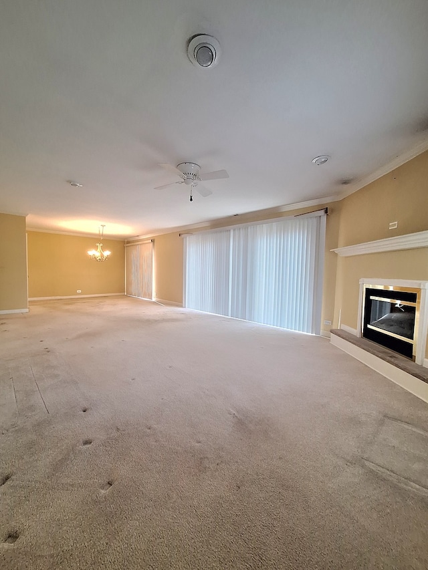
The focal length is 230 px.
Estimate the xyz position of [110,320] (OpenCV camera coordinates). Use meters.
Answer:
(-2.51, 0.86, 5.55)

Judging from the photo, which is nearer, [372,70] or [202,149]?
[372,70]

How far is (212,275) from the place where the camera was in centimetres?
664

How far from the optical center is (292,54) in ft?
4.87

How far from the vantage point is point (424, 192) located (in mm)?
2521

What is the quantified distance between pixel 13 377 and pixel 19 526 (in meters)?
2.02

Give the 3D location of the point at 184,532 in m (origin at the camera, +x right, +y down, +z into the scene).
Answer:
(-0.13, 1.14, 1.06)

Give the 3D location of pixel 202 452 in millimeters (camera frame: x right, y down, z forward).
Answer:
(-79, 1133, 1551)

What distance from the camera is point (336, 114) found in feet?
6.68

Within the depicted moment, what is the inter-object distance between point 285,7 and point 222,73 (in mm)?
511

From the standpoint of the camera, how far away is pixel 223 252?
6.29 meters

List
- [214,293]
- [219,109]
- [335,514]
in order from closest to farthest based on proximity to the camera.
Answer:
[335,514] < [219,109] < [214,293]

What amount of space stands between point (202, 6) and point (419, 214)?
281 centimetres

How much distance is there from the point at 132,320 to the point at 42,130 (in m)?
4.12

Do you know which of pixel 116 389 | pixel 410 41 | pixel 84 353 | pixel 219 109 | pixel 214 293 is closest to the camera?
pixel 410 41

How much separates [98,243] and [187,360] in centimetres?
786

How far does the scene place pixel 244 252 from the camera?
18.8 feet

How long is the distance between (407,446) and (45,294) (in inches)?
400

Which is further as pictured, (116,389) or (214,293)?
(214,293)

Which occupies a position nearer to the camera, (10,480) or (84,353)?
(10,480)

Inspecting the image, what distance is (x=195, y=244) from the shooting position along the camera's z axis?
23.3 feet

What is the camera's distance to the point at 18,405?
2053mm

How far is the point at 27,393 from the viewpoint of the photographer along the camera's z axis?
7.35 ft
